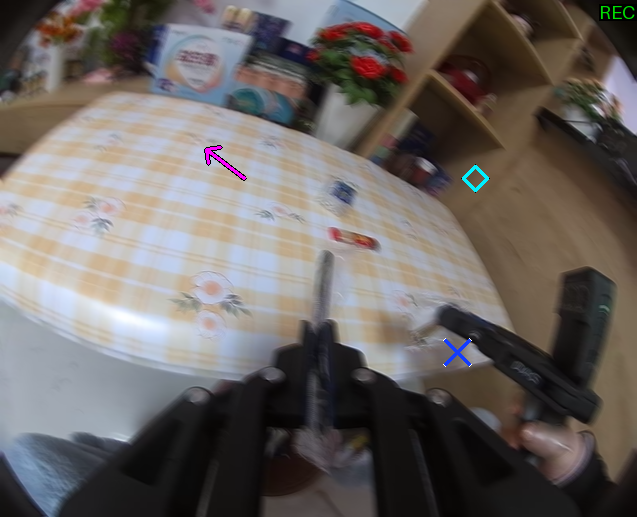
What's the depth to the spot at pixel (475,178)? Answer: approximately 73.8cm
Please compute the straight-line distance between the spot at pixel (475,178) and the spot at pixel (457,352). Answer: approximately 70.9cm
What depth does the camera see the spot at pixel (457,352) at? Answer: approximately 34.7cm
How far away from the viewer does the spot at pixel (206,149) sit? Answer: approximately 36.2cm
